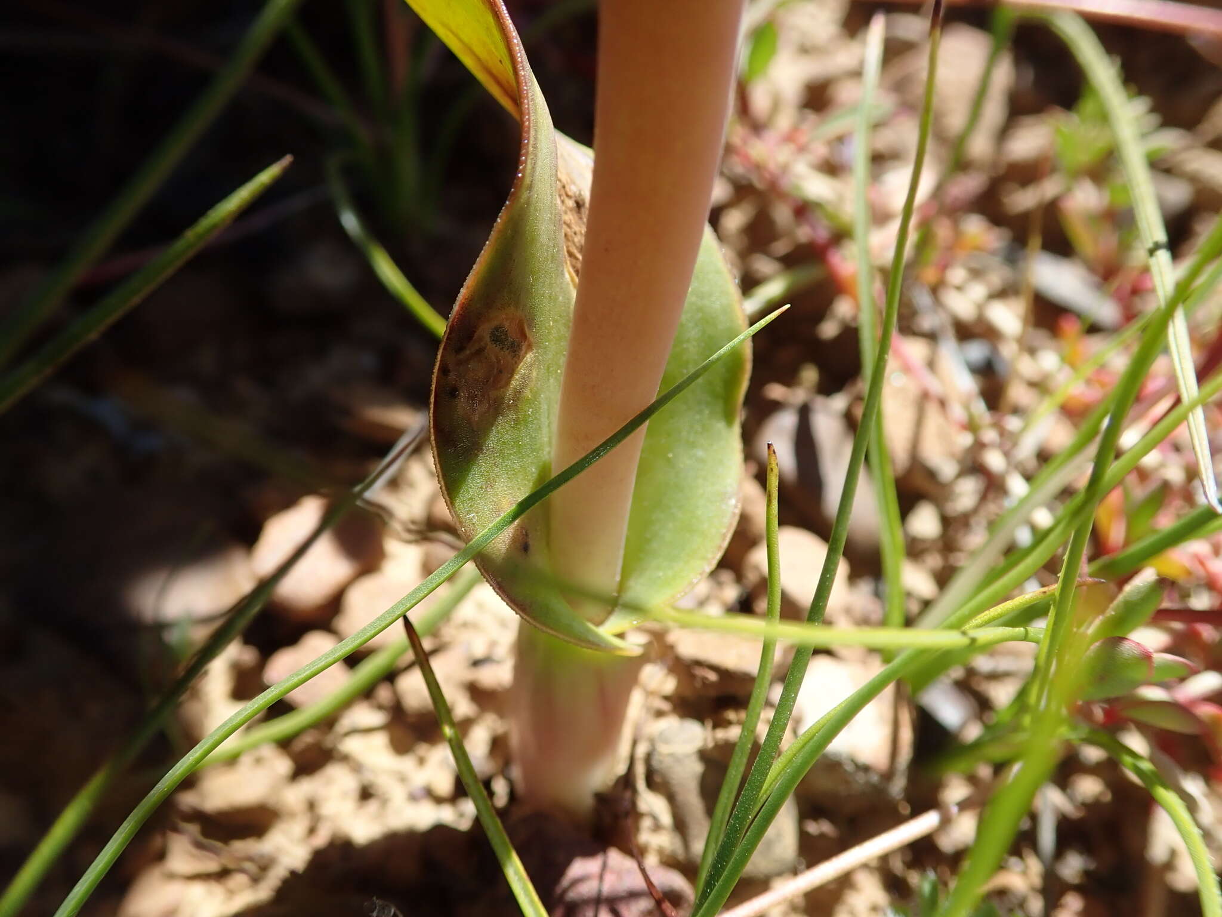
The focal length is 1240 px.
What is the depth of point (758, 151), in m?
0.137
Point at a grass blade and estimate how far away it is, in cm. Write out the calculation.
Pixel: (868, 332)
Opposite edges: (873, 18), (892, 625)
Size in pixels = √((892 - 873)² + (625 - 18)²) = 607 px
Actual size ≈ 4.8 cm
Distance from the camera = focal length × actual size / size in pixels = 1240 × 4.8 / 607 = 9.8 cm
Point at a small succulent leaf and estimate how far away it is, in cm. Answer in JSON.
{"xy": [1160, 714], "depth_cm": 8.9}
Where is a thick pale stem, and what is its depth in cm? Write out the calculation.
Pixel: (567, 718)
Opposite edges: (565, 811), (567, 645)
Size in pixels = √((567 - 565)² + (811 - 645)²) = 166 px
Actual size ≈ 1.2 cm
Distance from the camera = focal length × actual size / size in pixels = 1240 × 1.2 / 166 = 9.0 cm
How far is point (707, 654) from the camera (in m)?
0.104
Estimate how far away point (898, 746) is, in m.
0.101
